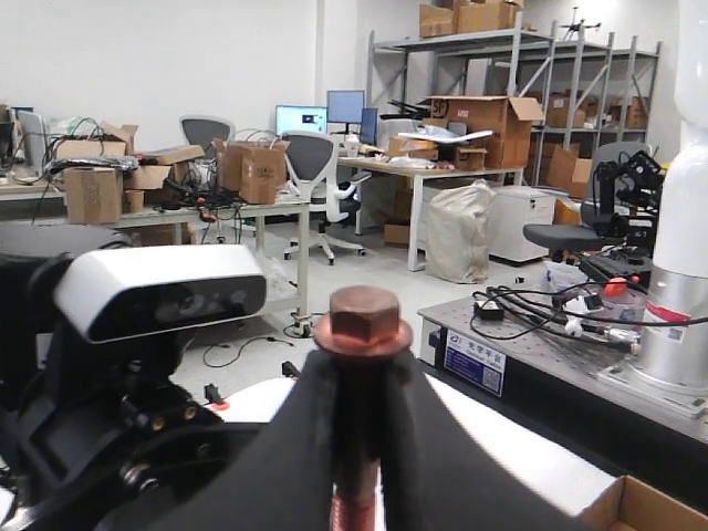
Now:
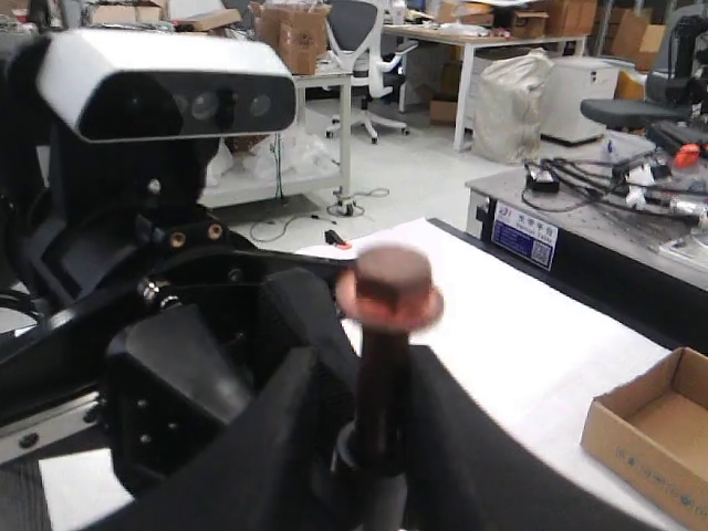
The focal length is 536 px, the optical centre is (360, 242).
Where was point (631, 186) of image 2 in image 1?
[568, 315]
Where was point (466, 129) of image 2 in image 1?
[419, 251]
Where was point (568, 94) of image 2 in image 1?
[511, 219]
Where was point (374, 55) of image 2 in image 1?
[331, 184]
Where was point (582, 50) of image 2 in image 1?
[520, 180]
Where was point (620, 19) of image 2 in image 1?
[551, 153]
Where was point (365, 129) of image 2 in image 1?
[323, 251]
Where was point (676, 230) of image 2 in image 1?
[612, 356]
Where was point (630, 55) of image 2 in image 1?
[563, 185]
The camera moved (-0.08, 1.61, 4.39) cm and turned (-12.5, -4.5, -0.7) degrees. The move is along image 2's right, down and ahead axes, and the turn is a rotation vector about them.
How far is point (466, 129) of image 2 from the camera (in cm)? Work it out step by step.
In image 1: (419, 251)
Lens distortion: small
Corrected for the turn = (419, 251) rotated by (12.5, 4.5, 0.7) degrees = (465, 133)
Shift in y = 133 - 129 = 4 px, too small to triangulate
Depth by eye ≈ 429.1 cm
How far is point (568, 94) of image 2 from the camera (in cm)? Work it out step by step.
In image 1: (511, 219)
Lens distortion: small
Corrected for the turn = (511, 219) rotated by (12.5, 4.5, 0.7) degrees = (565, 99)
Shift in y = 99 - 94 = 5 px, too small to triangulate
Depth by eye ≈ 383.4 cm
